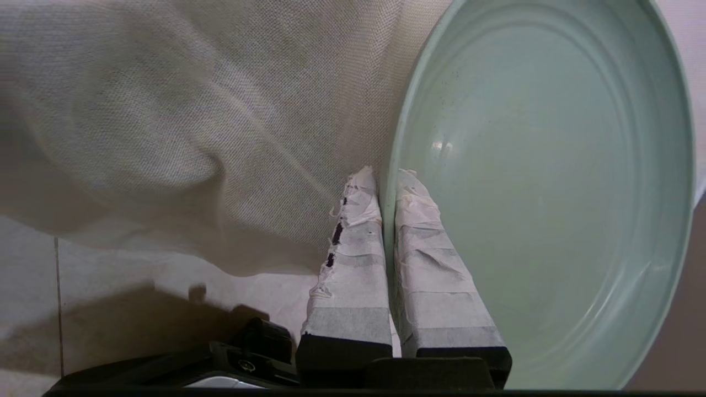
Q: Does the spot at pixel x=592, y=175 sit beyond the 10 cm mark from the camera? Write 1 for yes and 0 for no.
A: 1
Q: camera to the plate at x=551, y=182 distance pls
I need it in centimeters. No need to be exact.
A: ~18 cm
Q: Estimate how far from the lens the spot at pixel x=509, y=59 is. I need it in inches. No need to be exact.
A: ~6 in
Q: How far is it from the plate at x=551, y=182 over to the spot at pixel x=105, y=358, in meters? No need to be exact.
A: ~0.64 m
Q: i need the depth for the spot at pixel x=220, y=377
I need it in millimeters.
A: ~366 mm
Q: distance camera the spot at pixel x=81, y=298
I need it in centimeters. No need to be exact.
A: ~51 cm
